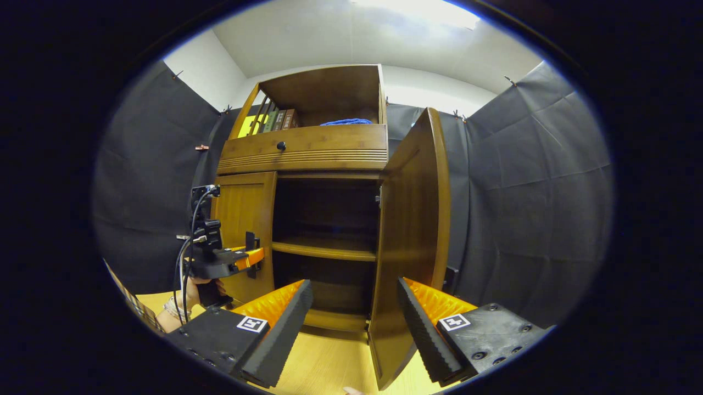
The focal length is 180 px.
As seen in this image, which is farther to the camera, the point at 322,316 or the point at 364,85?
the point at 364,85

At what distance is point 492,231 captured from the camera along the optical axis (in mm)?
702

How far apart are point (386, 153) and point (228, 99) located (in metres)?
1.892

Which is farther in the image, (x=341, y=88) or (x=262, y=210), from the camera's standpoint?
(x=341, y=88)

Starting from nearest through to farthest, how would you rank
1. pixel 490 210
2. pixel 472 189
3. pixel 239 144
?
1. pixel 239 144
2. pixel 490 210
3. pixel 472 189

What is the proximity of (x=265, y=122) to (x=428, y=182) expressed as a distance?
869 mm

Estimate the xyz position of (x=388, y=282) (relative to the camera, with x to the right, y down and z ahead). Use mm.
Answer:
(61, 155, 265)

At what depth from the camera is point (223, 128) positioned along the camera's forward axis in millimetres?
898

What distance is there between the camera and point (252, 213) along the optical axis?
0.437 meters

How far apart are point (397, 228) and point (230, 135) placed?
2.204ft

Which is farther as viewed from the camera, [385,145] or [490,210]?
[490,210]

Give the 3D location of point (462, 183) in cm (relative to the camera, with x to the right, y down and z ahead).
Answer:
(67.2, -12.6, 91.7)

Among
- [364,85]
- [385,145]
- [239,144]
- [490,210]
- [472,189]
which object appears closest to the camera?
[385,145]

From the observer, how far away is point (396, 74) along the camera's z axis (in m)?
1.148

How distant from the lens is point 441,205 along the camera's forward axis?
0.406ft

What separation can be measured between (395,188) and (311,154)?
271 millimetres

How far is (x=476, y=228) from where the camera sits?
2.701ft

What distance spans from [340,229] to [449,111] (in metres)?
1.241

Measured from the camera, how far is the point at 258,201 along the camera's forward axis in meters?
0.439

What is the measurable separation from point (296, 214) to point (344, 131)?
50.0 cm

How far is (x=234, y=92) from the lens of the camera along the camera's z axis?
3.951 ft

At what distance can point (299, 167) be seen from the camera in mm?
431

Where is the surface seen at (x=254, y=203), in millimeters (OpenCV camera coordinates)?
(-275, 5, 439)
